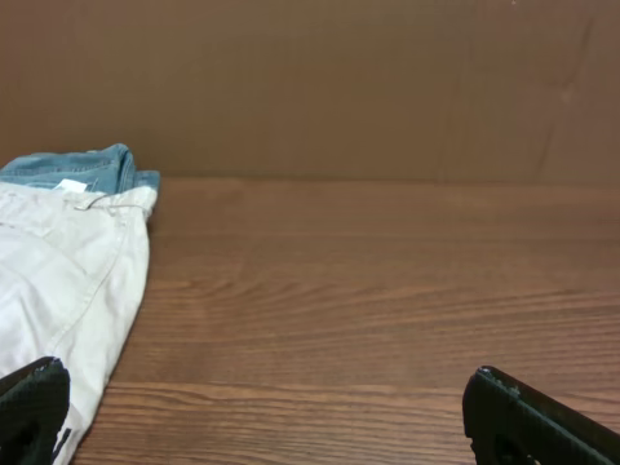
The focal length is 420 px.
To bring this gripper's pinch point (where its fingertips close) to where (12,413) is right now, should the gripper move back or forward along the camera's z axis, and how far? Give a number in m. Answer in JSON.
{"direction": "back", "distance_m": 0.024}

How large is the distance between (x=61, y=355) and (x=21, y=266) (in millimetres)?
107

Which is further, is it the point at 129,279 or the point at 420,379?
the point at 129,279

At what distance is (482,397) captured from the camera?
0.092 metres

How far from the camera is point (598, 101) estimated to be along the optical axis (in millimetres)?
591

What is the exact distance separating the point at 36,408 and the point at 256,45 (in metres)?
0.534

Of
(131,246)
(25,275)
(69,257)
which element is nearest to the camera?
(25,275)

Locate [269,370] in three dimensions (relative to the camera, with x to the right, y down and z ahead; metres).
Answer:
(-0.031, 0.104, 0.315)

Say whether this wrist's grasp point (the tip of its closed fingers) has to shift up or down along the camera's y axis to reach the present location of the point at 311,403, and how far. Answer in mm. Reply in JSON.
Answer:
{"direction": "down", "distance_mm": 85}

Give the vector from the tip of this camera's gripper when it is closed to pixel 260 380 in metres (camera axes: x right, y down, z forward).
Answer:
(-0.027, 0.075, 0.211)

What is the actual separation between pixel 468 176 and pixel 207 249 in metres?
0.404

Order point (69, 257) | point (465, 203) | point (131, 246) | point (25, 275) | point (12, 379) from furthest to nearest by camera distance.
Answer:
point (465, 203) > point (131, 246) > point (69, 257) > point (25, 275) > point (12, 379)

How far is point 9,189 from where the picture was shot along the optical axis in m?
0.448

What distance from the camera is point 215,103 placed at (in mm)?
572

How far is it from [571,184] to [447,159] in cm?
19.2

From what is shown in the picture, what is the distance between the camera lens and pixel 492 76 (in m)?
0.568

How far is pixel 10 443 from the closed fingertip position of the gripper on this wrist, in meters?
0.052

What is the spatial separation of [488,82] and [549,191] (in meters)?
0.184

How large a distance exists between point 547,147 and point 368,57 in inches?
11.35

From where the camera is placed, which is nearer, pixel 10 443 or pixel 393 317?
pixel 10 443

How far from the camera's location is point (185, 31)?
0.523m

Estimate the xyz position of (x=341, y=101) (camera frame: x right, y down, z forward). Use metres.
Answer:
(0.041, -0.178, 0.576)

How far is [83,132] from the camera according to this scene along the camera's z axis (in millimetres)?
587

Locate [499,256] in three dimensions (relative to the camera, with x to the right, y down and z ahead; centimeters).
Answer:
(20.3, 2.6, 47.3)

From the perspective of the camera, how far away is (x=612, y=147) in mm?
626

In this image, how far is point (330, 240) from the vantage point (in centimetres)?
48.2

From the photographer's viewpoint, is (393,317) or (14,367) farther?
(393,317)
